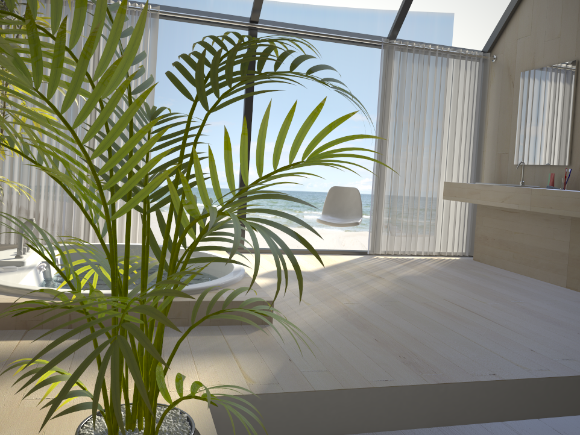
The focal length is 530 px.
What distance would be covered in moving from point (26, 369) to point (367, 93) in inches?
559

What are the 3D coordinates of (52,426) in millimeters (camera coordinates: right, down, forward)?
(-705, 617, 1623)

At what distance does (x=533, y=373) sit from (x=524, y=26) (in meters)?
3.77

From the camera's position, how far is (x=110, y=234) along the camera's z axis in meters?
1.02

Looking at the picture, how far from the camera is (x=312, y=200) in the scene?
1548cm

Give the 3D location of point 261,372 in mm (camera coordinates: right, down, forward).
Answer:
(-110, 607, 2142)

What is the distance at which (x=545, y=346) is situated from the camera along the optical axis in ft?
8.93

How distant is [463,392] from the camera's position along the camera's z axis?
2.18 m

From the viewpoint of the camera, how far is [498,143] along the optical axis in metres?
5.29

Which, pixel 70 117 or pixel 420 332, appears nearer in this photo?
pixel 420 332

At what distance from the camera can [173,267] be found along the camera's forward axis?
103 cm

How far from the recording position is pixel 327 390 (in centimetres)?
202

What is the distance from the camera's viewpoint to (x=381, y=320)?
3.01m

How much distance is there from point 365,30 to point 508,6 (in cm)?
1051

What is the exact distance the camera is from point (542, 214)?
4.53 meters

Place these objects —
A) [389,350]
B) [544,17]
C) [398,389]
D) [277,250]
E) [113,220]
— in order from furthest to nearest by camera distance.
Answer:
[544,17], [389,350], [398,389], [113,220], [277,250]

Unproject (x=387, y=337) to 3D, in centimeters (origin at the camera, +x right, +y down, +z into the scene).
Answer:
(48, 59, 271)

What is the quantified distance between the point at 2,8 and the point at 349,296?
2.52m

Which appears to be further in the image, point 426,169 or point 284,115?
point 284,115

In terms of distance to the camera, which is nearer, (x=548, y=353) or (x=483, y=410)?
(x=483, y=410)

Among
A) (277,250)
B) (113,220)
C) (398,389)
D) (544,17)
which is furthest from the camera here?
(544,17)

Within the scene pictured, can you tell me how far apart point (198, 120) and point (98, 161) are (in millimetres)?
10638

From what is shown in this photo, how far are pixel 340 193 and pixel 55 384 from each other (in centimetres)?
384
